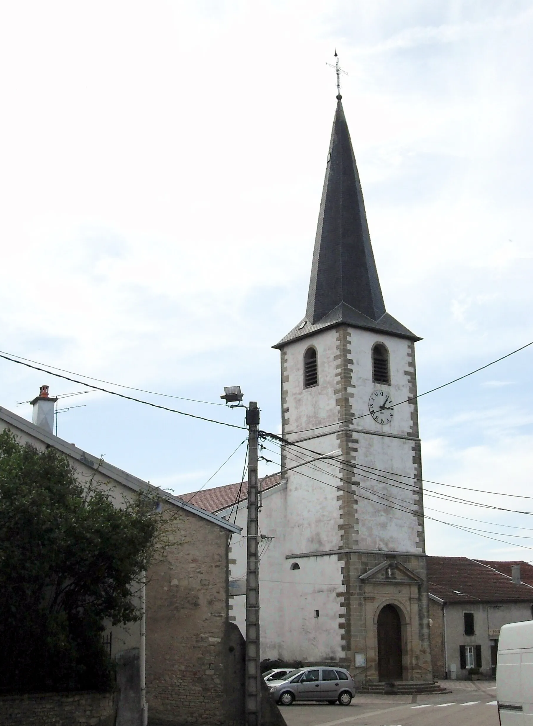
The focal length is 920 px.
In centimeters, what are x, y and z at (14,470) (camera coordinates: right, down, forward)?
(-391, 166, 1430)

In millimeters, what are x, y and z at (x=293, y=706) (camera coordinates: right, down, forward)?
(741, 9437, 25315)

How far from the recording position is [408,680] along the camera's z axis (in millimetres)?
30731

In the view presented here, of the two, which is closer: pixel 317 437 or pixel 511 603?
pixel 317 437

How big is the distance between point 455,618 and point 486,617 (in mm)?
2050

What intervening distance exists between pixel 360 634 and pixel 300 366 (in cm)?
1006

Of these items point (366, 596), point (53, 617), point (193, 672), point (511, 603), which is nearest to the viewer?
point (53, 617)

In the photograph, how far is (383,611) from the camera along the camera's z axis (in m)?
31.1

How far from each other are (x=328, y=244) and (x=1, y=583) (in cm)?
2436

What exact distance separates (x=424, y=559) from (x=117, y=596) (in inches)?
771

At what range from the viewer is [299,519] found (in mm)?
32923

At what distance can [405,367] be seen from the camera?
34.6 meters

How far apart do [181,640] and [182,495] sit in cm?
2317

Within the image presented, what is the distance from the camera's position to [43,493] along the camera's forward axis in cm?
1405

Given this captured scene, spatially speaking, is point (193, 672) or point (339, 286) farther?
point (339, 286)

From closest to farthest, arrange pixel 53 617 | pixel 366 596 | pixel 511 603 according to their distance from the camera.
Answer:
1. pixel 53 617
2. pixel 366 596
3. pixel 511 603

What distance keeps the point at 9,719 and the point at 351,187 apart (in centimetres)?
2731

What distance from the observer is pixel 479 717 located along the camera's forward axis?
20240 millimetres

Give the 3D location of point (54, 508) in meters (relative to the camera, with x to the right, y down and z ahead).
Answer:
(-3.29, 2.25, 14.26)

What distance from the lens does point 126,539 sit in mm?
14476

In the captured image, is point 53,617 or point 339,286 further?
point 339,286

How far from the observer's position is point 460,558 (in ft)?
162

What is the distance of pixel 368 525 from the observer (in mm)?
31353
